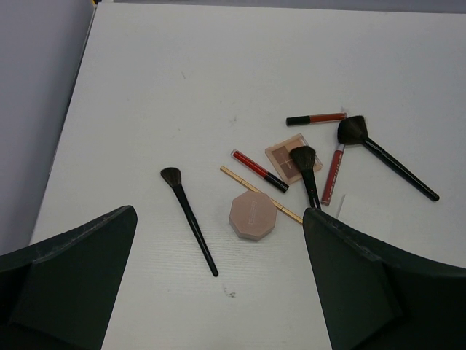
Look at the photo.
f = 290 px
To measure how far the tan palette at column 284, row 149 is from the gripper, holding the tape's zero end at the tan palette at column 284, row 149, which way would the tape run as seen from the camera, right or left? left
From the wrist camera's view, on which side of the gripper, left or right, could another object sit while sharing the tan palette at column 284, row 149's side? right
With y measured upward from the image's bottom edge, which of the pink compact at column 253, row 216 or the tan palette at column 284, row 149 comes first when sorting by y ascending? the pink compact
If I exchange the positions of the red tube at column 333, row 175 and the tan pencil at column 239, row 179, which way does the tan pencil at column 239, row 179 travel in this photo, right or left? right
